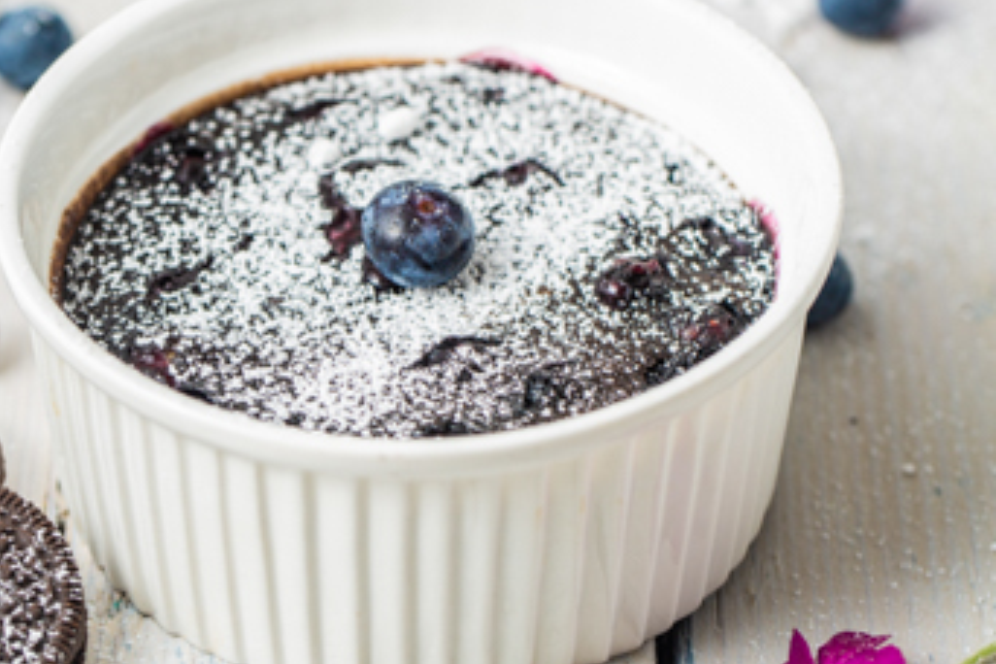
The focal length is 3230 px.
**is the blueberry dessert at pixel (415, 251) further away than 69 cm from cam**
no

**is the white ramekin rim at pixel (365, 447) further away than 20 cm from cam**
yes

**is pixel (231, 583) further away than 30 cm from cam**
yes

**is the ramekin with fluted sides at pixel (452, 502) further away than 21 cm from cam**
yes

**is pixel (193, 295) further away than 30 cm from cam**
yes

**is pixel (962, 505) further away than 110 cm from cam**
no

